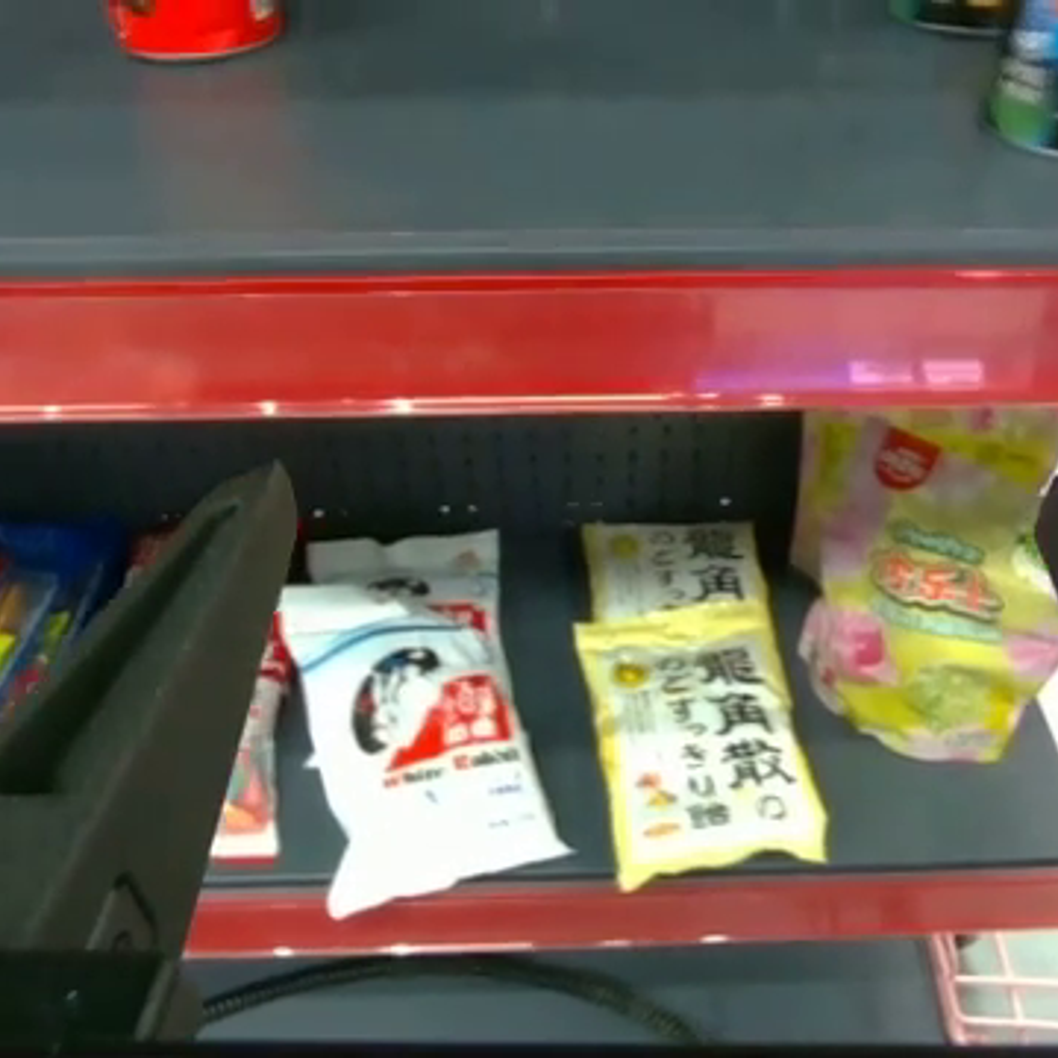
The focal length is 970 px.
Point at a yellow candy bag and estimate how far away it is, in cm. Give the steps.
Location: (715, 803)
Edges: (603, 761), (791, 728)
Apparent span = sqrt((791 - 603)^2 + (761 - 728)^2) = 191 px
Real span ≈ 11.6 cm
Depth = focal length * real span / apparent span = 970 * 11.6 / 191 = 58.9 cm
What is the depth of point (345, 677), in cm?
56.1
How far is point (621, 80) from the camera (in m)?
0.363
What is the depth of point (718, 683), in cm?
60.4
